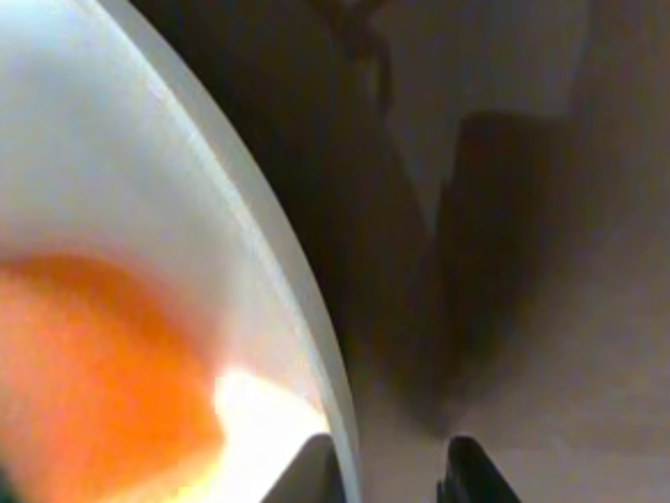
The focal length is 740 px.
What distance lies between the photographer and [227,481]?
0.382 ft

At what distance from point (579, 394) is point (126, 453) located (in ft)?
0.203

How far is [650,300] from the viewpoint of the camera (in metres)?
0.088

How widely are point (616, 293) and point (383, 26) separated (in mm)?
44

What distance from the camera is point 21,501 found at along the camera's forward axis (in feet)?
0.351

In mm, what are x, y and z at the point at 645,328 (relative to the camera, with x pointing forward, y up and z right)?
(90, -9, 38)

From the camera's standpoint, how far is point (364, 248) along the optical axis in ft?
0.326

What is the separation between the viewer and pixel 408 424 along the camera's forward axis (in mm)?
105

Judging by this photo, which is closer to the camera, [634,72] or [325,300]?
[634,72]

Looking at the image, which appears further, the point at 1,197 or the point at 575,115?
the point at 1,197

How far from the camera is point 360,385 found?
10.6 cm

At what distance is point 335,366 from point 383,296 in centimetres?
1.2

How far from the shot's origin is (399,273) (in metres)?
0.099

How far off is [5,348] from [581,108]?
84 mm

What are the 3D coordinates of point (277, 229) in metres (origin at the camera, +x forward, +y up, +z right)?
(0.099, 0.003, -0.007)

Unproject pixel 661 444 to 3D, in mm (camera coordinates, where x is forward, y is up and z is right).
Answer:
(94, -25, 42)

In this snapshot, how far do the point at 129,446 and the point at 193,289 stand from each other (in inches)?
0.91

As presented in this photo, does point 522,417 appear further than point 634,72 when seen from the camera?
Yes

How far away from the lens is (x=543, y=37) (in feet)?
0.269

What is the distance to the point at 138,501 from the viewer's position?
109mm

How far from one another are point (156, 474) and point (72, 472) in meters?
0.011
